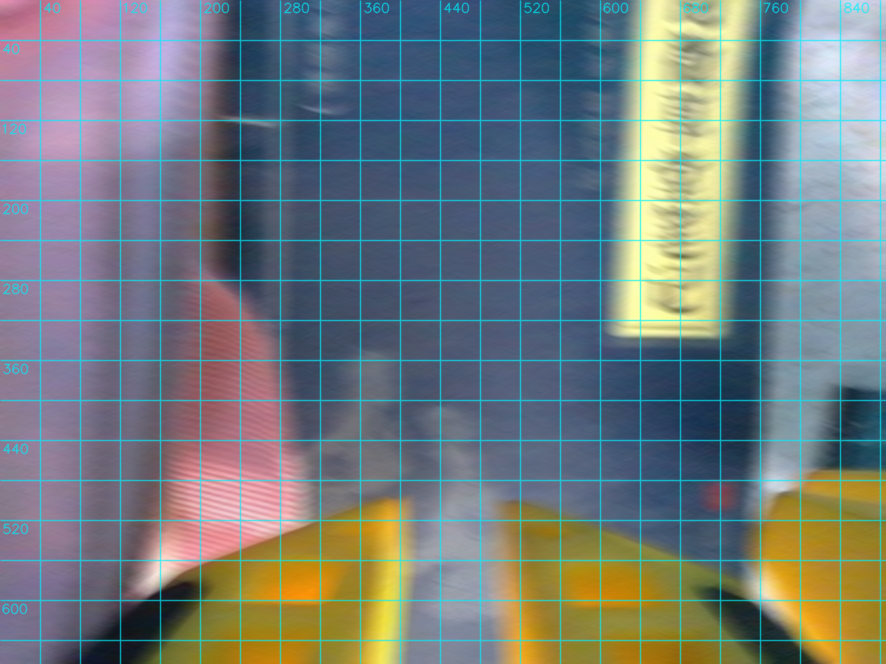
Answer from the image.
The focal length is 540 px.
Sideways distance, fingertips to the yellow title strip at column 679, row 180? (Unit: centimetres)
5.4 cm right
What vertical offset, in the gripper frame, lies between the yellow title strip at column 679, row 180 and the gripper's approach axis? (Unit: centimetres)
4.7 cm up
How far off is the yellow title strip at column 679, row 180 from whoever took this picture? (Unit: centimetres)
12.8 cm
